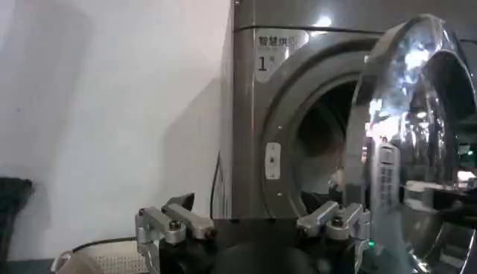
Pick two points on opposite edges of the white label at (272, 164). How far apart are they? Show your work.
Actual size ≈ 8.4 cm
Edges: (272, 179), (273, 142)
Size in the image = √((273 - 272)² + (179 - 142)²) = 37 px
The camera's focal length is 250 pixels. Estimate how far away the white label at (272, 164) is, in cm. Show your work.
Distance from the camera = focal length × actual size / size in the image = 250 × 8.4 / 37 = 56.8 cm
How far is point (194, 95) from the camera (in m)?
1.280
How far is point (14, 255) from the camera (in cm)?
120.0
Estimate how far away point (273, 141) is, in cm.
57.0
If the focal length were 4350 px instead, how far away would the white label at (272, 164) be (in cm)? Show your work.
Distance from the camera = focal length × actual size / size in the image = 4350 × 8.4 / 37 = 987.6 cm
